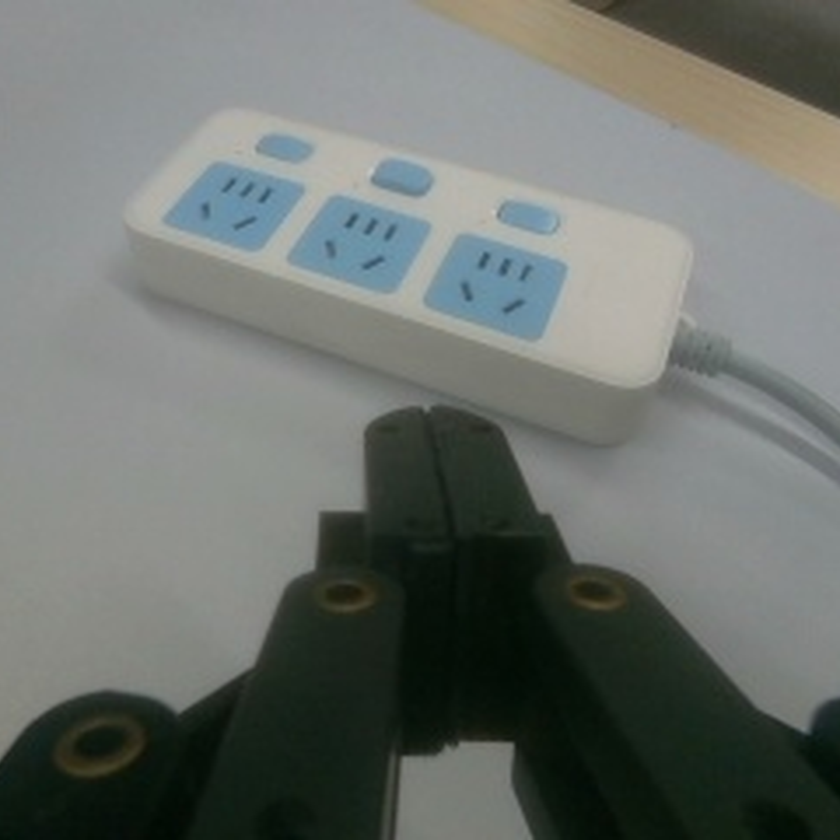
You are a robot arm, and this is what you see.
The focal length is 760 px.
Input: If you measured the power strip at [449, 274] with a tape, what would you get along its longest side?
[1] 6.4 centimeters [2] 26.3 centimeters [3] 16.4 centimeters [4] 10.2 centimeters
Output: [3] 16.4 centimeters
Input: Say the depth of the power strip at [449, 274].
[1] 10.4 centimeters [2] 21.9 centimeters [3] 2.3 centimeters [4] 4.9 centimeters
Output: [2] 21.9 centimeters
